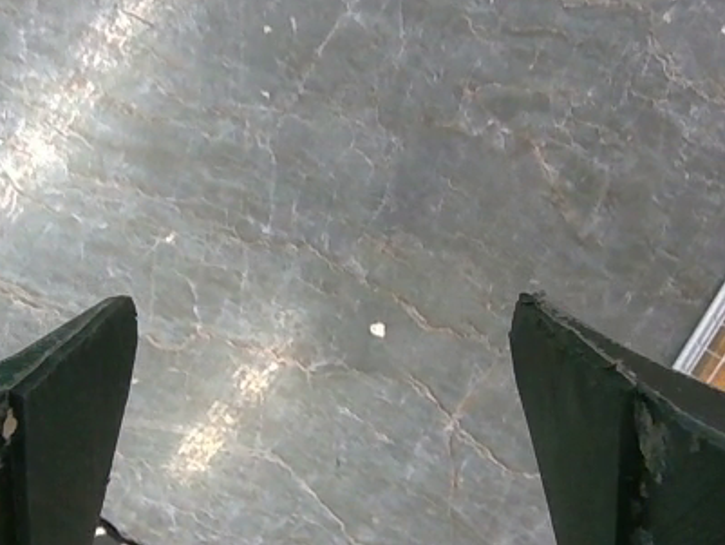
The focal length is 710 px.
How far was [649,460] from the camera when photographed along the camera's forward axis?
90 millimetres

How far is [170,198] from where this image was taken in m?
0.293

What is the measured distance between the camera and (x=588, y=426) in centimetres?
11.0

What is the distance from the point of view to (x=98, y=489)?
126mm

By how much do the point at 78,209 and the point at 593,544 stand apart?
24.8 centimetres

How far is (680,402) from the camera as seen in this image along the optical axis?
9.1 centimetres

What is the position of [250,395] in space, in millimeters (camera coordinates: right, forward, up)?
(-50, 316, -54)

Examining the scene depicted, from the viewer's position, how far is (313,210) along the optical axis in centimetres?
29.9

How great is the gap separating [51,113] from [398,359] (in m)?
0.181

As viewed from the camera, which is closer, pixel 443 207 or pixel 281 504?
pixel 443 207

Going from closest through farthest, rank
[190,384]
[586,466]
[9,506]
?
[9,506], [586,466], [190,384]

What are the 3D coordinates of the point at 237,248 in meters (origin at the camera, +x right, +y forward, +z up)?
(-0.053, 0.300, 0.010)

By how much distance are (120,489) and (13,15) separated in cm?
21.0

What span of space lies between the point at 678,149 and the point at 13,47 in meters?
0.281

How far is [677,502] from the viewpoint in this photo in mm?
84

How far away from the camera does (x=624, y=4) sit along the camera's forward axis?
0.289 meters

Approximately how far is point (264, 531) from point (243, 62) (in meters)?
0.211

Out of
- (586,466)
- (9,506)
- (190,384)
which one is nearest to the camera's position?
(9,506)

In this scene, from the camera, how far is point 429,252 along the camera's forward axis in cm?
30.7

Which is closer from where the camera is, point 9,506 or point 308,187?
point 9,506

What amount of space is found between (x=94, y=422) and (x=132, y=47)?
20.0 cm

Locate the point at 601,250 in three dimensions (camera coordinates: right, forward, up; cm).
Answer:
(10.4, 31.3, 1.0)

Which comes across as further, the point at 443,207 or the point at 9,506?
the point at 443,207
